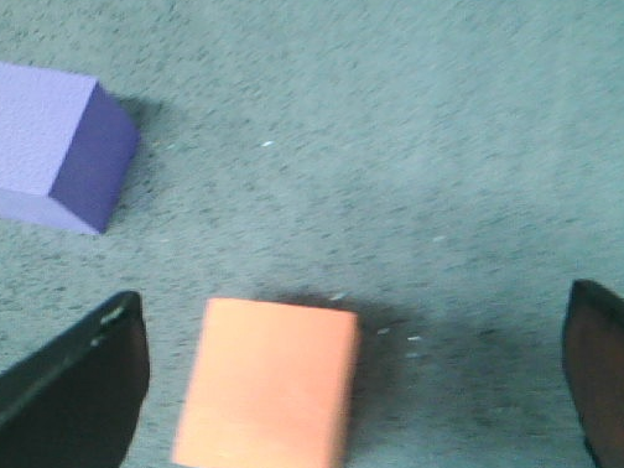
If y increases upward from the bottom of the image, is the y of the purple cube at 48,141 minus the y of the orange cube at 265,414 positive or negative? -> Positive.
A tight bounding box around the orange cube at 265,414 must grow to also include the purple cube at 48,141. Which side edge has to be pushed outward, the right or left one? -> Left.
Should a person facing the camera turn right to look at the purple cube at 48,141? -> Yes.
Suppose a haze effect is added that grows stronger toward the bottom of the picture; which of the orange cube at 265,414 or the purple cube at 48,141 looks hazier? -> The orange cube.
